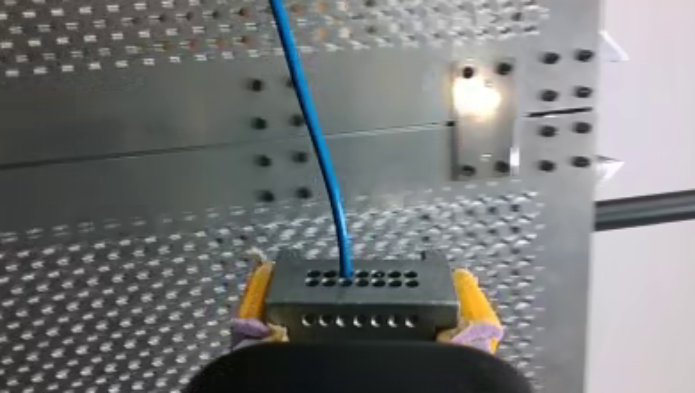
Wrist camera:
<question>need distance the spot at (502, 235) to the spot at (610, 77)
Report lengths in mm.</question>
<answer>169</answer>
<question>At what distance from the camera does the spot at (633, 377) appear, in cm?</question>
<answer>53.8</answer>
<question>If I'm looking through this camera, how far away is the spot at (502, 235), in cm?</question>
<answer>47.4</answer>
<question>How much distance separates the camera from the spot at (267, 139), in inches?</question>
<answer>17.1</answer>
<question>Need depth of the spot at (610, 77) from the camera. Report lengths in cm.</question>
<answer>47.2</answer>
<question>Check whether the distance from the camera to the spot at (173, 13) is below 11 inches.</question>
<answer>No.</answer>
